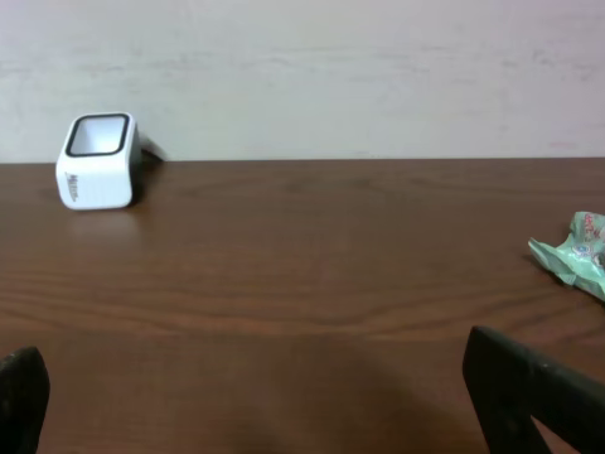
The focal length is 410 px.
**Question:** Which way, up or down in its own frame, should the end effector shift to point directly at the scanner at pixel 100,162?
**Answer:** down

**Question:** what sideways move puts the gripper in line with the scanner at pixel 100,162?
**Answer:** left 17.3 centimetres

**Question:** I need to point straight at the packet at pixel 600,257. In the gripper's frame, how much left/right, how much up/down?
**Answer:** right 28.8 centimetres and down 8.9 centimetres

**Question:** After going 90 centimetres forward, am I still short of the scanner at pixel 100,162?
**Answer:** no

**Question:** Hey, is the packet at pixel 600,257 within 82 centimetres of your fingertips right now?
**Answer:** yes

